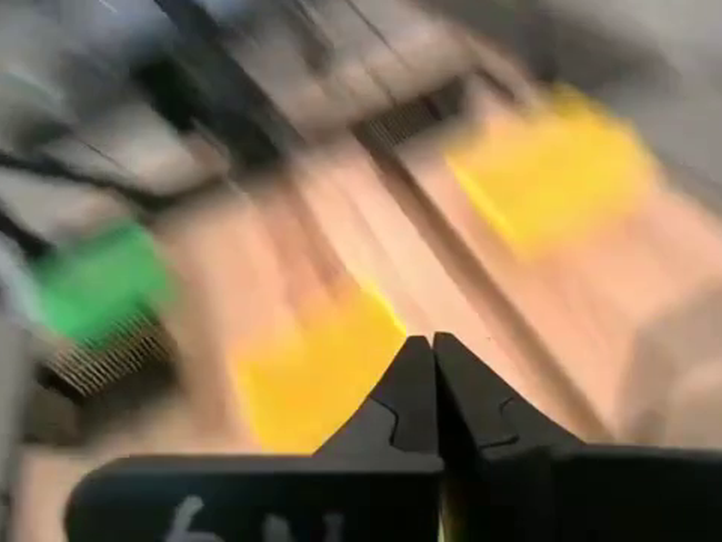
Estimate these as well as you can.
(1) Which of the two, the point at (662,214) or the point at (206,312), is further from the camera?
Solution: the point at (206,312)
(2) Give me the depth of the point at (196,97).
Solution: 66.0 centimeters
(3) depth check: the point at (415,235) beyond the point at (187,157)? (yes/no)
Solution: no
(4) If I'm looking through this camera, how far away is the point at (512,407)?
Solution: 6.9 centimeters
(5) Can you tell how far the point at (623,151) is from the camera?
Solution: 48.9 centimeters
